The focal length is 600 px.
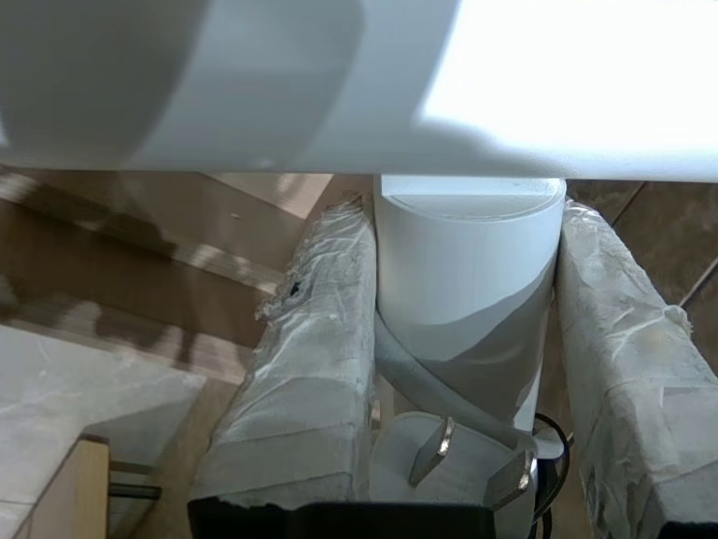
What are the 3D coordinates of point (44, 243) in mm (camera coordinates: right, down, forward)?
(-166, -14, 335)

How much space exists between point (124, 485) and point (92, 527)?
122 mm

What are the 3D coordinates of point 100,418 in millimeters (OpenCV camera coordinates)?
(-367, 212, 903)

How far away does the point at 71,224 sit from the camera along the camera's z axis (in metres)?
0.36

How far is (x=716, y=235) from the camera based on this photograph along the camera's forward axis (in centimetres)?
30.8

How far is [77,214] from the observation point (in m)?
0.36

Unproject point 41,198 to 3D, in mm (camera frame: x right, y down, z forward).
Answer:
(-177, -40, 352)

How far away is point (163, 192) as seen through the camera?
428 millimetres

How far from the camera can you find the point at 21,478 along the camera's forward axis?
0.91m

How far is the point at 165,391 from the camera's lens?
914 millimetres

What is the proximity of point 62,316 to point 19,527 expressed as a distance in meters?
0.82

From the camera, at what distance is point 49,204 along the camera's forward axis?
354 millimetres

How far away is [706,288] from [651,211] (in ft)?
0.19

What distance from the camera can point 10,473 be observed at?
2.964ft

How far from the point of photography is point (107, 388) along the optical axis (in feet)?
2.88

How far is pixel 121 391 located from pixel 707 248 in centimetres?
80.2

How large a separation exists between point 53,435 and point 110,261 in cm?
65.8
